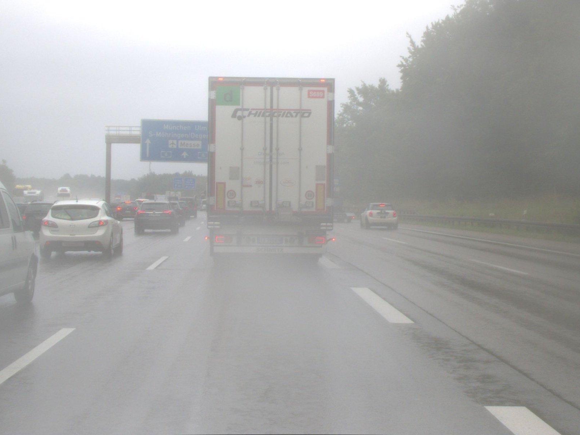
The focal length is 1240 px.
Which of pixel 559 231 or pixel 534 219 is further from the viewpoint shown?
pixel 534 219

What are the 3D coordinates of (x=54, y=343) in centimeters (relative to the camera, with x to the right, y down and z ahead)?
(-242, 129, 1275)

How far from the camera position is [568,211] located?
62.5m

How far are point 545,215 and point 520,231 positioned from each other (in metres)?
2.87

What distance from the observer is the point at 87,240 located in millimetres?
29724

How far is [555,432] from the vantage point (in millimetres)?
8211

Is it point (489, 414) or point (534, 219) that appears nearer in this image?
point (489, 414)

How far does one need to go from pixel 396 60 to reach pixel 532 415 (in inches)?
662

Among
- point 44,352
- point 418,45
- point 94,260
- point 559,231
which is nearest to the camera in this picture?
point 44,352

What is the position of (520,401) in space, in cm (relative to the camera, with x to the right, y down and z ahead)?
(175, 139, 948)

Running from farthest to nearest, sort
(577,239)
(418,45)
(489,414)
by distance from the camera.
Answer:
(577,239) → (418,45) → (489,414)

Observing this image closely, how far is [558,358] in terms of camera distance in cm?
1232

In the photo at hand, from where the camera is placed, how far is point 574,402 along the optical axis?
9.43 m

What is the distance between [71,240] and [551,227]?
36219mm

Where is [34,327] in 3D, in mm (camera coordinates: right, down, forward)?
(-2850, 1219, 13825)

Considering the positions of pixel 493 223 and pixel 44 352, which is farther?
pixel 493 223

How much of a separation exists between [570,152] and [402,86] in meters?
54.8

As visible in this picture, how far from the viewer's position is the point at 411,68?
25.2m

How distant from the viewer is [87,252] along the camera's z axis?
97.9 feet

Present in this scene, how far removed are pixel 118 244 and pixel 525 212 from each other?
45.9 metres

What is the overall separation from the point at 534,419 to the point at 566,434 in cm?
68

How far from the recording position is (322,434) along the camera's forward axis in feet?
82.5

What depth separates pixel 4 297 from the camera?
1519 cm
